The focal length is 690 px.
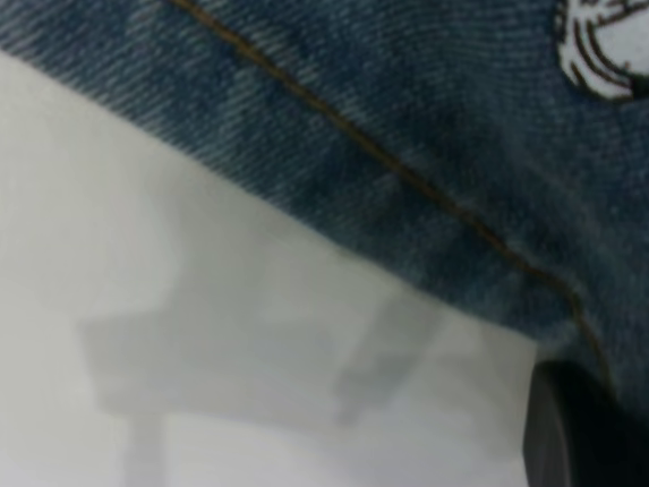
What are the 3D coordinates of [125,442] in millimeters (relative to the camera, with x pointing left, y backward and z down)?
(43, -152, 43)

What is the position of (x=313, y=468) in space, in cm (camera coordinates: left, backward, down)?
(0.2, -14.9, 4.9)

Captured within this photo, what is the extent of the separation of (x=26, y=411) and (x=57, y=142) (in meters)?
0.07

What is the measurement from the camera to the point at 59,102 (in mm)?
117

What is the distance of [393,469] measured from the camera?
146 millimetres

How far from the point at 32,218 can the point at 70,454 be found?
0.194 ft

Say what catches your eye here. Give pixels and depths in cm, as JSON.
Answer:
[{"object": "hem", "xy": [355, 193], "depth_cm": 12.0}]

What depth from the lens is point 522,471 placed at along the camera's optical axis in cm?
14.1

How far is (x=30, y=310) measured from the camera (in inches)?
5.44

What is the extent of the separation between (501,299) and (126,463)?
0.09 meters

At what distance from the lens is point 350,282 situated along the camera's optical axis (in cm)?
12.6

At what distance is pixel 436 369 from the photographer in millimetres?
133

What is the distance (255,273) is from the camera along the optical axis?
12.8cm

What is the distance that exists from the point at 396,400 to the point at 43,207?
0.08 m

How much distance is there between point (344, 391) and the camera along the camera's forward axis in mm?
138
